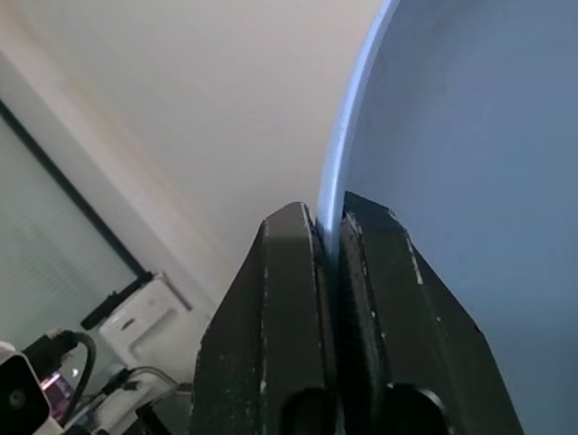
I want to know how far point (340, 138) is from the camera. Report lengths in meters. Around 0.086 m.
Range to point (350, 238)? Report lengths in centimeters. About 8.0 cm from the camera.
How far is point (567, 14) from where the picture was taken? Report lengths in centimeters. Looks like 13.9 cm.
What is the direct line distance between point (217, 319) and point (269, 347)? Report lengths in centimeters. Estimated: 1.0 cm.
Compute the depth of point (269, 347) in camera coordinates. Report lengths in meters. 0.064 m or so.
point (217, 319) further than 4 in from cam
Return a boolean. false
